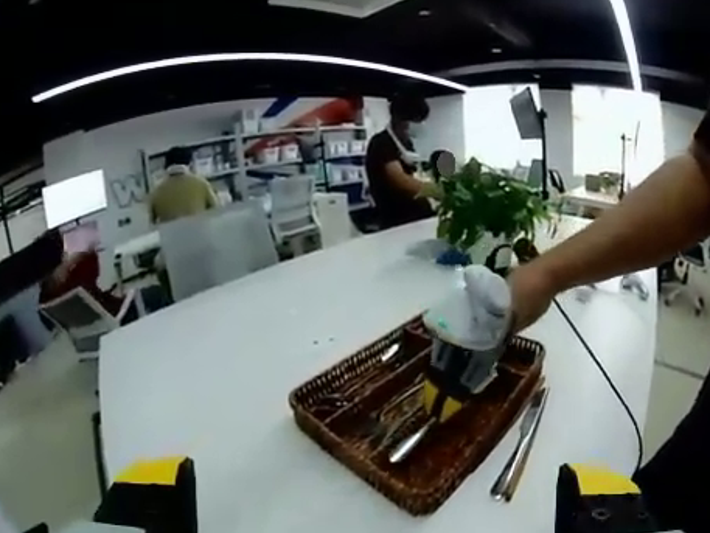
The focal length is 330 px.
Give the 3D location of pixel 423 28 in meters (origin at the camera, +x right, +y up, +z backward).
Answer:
(0.786, 3.129, -3.382)

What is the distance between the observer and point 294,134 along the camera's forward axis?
209.78 inches

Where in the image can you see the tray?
(393, 471)

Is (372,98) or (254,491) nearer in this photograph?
(254,491)

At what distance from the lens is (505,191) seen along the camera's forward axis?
799 millimetres

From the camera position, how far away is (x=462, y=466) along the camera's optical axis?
0.995 feet

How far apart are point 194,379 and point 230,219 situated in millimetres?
837

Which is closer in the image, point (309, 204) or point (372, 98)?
point (309, 204)

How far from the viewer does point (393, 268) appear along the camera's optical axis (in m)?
1.05

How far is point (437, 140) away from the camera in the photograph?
241.42 inches

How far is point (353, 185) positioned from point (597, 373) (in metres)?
5.73

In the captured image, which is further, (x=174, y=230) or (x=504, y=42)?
(x=504, y=42)

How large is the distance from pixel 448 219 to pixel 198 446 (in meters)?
0.84

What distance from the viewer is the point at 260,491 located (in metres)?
0.32

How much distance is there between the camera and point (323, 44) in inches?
143.61

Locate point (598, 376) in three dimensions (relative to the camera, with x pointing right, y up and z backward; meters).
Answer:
(0.423, -0.180, -0.431)

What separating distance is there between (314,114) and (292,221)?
3.54 m

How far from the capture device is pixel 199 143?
4.55 m
